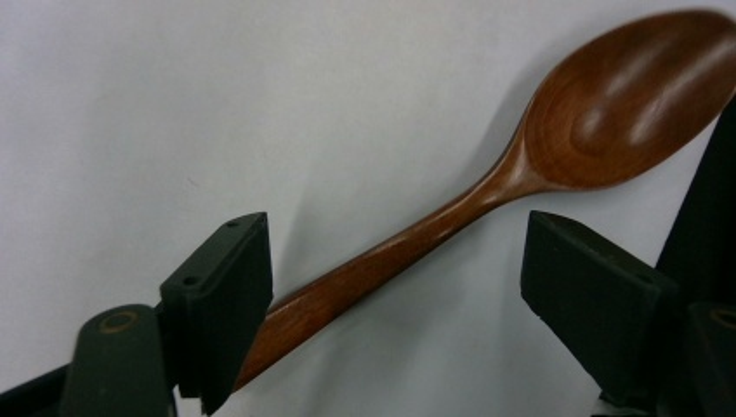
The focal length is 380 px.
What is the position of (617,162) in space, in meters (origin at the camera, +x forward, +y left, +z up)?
(0.111, -0.074, 0.014)

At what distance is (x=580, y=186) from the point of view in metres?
0.113

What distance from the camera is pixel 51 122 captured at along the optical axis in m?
0.119

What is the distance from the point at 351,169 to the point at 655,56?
0.278 ft

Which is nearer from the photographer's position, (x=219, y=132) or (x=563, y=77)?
(x=563, y=77)

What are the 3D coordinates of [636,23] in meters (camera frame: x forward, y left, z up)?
(0.091, -0.066, 0.045)

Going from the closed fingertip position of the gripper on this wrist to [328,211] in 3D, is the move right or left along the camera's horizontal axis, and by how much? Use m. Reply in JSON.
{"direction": "left", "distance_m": 0.022}

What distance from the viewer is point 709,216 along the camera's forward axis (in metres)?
0.123

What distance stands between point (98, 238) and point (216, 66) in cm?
6.7

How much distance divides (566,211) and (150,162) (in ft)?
0.432

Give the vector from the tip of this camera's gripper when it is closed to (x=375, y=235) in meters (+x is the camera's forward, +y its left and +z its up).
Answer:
(0.010, 0.007, -0.001)

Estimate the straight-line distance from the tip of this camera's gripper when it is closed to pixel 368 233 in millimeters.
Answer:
13

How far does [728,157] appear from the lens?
4.84 inches

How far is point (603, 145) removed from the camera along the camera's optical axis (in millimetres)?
110

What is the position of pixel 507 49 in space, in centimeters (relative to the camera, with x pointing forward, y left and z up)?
(12.1, -4.5, 5.2)

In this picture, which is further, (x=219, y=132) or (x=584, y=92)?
(x=219, y=132)

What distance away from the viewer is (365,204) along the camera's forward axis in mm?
123

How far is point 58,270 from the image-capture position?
121 mm

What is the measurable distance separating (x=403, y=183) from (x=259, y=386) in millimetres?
82

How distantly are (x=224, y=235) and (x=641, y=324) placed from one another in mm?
82

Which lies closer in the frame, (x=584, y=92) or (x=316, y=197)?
(x=584, y=92)

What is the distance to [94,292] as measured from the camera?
0.399 ft

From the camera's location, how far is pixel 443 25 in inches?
4.76

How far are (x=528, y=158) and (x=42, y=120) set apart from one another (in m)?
0.153

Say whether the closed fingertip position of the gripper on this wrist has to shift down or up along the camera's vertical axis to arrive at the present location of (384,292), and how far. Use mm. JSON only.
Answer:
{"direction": "down", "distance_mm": 20}
